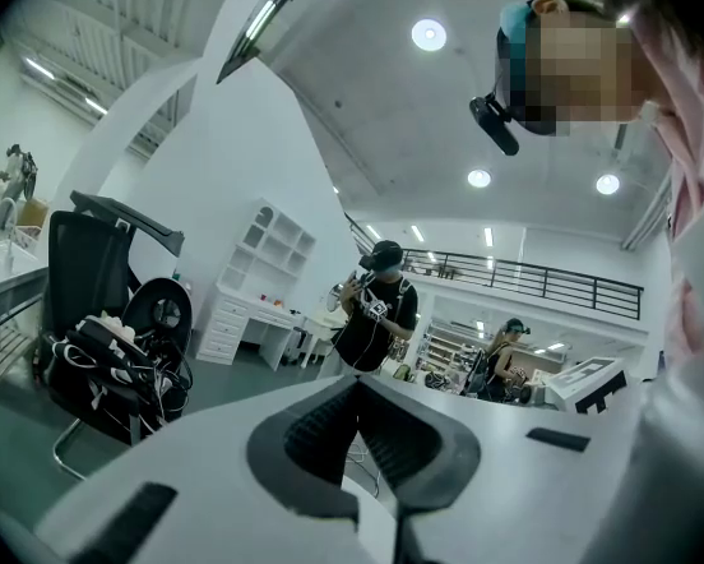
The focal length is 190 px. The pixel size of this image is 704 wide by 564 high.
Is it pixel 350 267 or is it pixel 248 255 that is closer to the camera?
pixel 248 255

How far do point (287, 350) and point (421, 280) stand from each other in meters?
3.581

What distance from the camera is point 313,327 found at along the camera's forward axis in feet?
9.735

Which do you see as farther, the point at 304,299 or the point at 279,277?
the point at 304,299

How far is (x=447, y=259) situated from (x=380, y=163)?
3.487m

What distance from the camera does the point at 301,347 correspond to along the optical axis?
2760 millimetres

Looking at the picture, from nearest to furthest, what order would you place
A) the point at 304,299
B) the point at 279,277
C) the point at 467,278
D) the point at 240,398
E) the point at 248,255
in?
1. the point at 240,398
2. the point at 248,255
3. the point at 279,277
4. the point at 304,299
5. the point at 467,278

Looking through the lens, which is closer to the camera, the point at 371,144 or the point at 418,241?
the point at 371,144

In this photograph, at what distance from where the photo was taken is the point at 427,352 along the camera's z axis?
4.581 metres

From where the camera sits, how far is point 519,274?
3.882m

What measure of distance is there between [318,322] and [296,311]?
374mm

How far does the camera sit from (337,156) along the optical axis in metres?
5.474

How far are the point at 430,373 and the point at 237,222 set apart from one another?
15.130ft

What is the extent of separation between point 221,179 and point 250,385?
7.450ft

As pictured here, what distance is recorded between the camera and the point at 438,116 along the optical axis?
3.368 m

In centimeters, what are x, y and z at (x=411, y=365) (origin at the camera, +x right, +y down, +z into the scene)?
(145.0, 205.4, 437.4)

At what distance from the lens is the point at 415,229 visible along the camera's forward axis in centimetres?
609.2

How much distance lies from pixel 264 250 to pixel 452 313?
4.843 meters

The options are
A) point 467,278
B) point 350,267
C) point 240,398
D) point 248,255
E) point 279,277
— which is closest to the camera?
point 240,398

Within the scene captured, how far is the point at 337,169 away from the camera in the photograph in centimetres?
580.9

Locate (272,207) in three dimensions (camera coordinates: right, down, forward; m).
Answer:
(-0.985, -0.923, 2.186)

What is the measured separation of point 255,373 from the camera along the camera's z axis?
1948 mm

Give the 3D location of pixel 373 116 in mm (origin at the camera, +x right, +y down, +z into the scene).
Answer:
(538, -4291, 4047)
